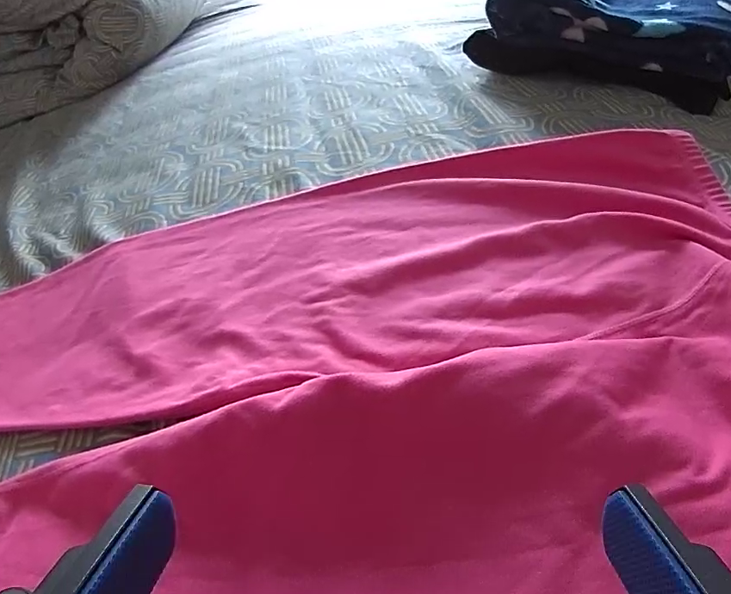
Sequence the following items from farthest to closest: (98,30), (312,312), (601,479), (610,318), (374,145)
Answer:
1. (98,30)
2. (374,145)
3. (312,312)
4. (610,318)
5. (601,479)

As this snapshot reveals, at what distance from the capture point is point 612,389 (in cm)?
20.1

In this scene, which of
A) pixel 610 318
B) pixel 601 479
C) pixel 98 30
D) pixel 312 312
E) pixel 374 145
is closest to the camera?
pixel 601 479

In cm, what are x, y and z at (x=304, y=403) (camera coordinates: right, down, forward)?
(-2.4, 4.2, 20.7)

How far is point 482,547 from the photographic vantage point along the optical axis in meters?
0.177

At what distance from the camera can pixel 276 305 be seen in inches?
11.95

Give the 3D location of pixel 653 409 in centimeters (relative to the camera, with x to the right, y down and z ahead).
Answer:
(12.2, 4.6, 19.9)

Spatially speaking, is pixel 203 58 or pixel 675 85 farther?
pixel 203 58

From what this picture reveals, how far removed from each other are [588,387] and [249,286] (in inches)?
8.10

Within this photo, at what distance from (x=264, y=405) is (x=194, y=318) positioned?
11.7 centimetres

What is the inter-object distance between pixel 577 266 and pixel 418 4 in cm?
73.2

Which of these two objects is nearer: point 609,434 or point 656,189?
point 609,434

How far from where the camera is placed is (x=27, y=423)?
26.6cm

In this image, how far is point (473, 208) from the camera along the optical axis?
1.121ft

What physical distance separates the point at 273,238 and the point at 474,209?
5.29 inches

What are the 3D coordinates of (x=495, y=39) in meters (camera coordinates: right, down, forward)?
(0.130, -0.268, 0.494)

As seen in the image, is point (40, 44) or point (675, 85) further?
point (40, 44)

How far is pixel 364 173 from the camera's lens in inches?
15.91

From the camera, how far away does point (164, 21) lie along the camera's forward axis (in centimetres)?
82.3

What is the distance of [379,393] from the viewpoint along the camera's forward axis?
203 mm

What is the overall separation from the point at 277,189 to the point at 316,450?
26.2 cm

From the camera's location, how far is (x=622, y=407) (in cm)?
19.6

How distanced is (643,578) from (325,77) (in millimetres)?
607
